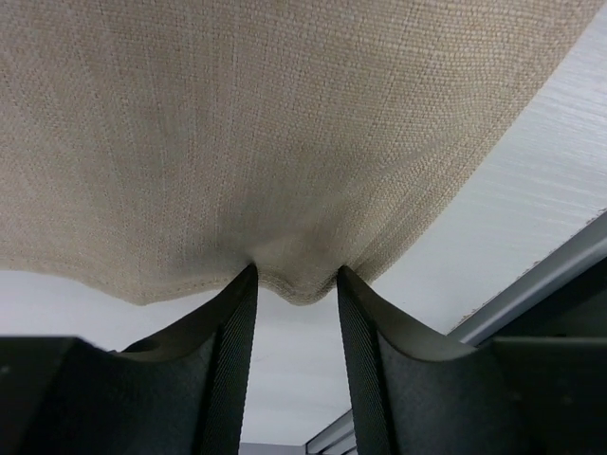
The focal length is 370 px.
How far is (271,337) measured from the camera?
0.200 m

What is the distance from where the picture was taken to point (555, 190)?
117mm

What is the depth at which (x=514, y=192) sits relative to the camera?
0.118 metres

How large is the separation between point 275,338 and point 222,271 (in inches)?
2.74

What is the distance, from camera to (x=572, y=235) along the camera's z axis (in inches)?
5.29

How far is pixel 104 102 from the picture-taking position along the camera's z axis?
0.301 feet

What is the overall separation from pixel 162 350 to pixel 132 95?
0.061m

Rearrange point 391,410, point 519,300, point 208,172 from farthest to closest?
point 519,300
point 208,172
point 391,410

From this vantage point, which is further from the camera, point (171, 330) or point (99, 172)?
point (99, 172)

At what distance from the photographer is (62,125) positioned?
3.80 inches

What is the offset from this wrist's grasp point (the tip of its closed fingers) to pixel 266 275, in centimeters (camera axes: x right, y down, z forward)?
(-1.2, 0.0, 0.0)

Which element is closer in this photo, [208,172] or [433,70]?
[433,70]

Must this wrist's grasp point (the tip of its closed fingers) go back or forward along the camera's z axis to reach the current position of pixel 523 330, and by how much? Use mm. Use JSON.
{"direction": "forward", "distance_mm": 27}

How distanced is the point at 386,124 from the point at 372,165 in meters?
0.013

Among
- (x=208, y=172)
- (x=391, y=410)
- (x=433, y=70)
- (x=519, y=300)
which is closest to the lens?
(x=391, y=410)

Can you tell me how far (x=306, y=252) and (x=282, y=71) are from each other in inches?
2.65

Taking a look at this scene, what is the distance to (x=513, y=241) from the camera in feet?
0.449

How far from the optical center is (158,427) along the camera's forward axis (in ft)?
0.181

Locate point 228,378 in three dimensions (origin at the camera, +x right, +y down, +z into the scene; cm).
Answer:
(-1.8, 3.5, 8.8)

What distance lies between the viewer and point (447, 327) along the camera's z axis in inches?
7.55

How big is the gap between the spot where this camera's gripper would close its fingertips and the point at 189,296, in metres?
0.051

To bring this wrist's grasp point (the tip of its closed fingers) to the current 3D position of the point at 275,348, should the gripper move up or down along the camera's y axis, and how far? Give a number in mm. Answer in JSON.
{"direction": "down", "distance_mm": 49}

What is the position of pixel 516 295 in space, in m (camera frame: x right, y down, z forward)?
(0.093, 0.029, 0.162)

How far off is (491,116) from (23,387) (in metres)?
0.104

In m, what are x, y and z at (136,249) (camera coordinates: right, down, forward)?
(-0.062, 0.007, 0.137)

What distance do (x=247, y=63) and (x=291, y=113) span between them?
0.053ft
